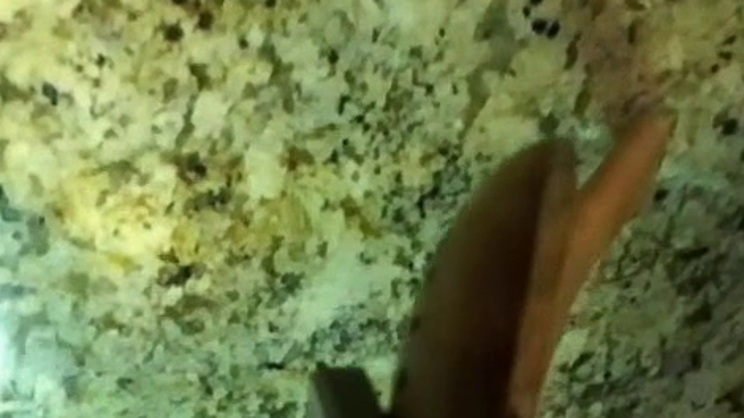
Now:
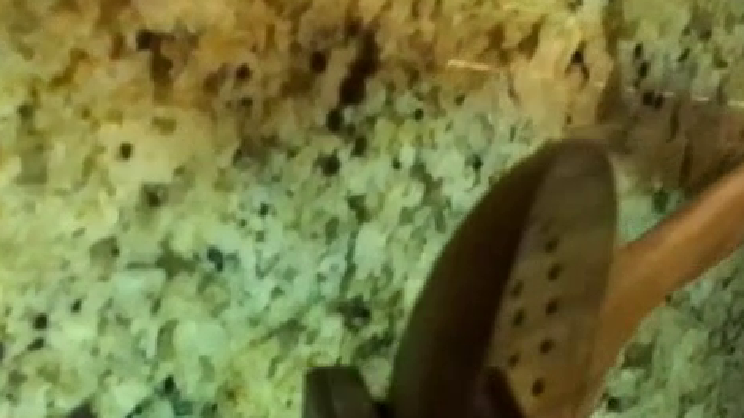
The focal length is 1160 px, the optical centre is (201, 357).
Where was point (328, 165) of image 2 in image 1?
[170, 32]
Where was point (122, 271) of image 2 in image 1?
out of view
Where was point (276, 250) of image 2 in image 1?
[111, 98]
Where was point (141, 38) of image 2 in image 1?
out of view
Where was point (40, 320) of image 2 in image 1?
out of view
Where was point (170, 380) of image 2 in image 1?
out of view
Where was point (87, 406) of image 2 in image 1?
out of view
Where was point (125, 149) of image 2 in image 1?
out of view
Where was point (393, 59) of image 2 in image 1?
out of view
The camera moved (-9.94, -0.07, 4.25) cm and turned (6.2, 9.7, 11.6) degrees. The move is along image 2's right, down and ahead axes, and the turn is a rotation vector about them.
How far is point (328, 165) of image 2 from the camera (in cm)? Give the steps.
In image 1: (170, 32)
Lens distortion: small
Without the rotation = (170, 32) rotated by (-6.2, -9.7, -11.6) degrees = (-78, 190)
Parallax in x = -78 − 328 = -406 px
Pixels from centre = -78 − 201 = -279 px
Depth = (focal length × move right − pixels from centre × move ahead) / parallax = (1160 × (-9.94) − (-279) × 4.25) / (-406) = (-11530.4 − (-1185.75)) / (-406) = -10344.65 / (-406) = 25.5 cm
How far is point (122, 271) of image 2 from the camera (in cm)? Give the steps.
In image 1: out of view, so can't triangulate
Depth ≈ 23.2 cm
